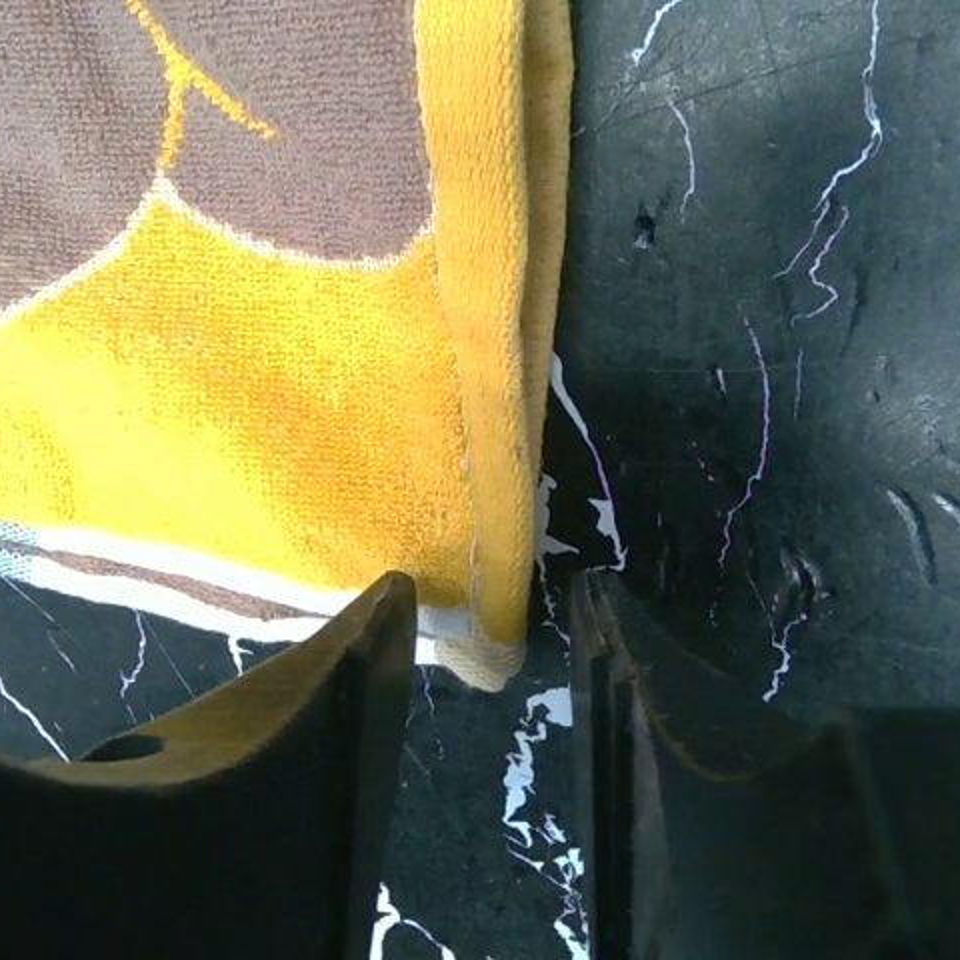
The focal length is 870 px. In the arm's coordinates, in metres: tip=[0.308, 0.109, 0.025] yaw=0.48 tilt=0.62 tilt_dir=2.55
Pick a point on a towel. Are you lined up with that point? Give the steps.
Towel: at (129, 245)
Going straight down, the gripper lands at: (500, 577)
Error right in the image ≈ -0.071 m
Error up in the image ≈ 0.056 m
Image right, in the arm's axes = (cos(yaw), sin(yaw)) = (cos(0.48), sin(0.48)) = (0.887, 0.462)
Image up, in the arm's axes = (-sin(yaw), cos(yaw)) = (-0.462, 0.887)
Move = error right × image right + error up × image up = -0.071 × (0.887, 0.462) + 0.056 × (-0.462, 0.887) = (-0.089, 0.017) m
Goal = tip + move = (0.308, 0.109) + (-0.089, 0.017) = (0.219, 0.126) m
Length of the move = √((-0.089)² + 0.017²) = 0.091 m
Lined up (within 0.02 m)? 0.091 ≥ 0.02, so no
